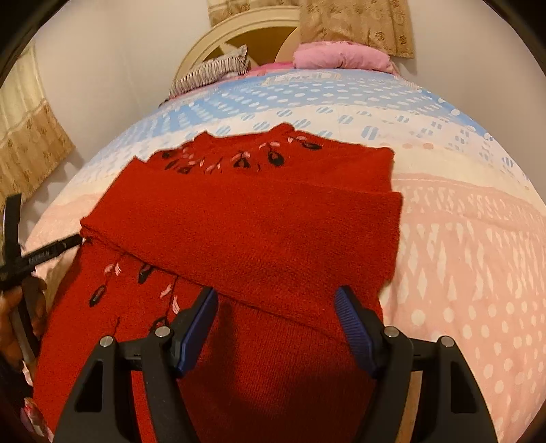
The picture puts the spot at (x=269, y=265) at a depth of 12.0 cm.
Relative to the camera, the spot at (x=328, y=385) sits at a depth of 8.3 cm.
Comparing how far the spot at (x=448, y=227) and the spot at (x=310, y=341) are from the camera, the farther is the spot at (x=448, y=227).
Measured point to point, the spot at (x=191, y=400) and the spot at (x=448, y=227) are 22.0 cm apart.
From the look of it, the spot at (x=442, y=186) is 15.8 cm from the camera.
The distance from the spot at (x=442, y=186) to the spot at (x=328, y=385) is 20.5 cm.
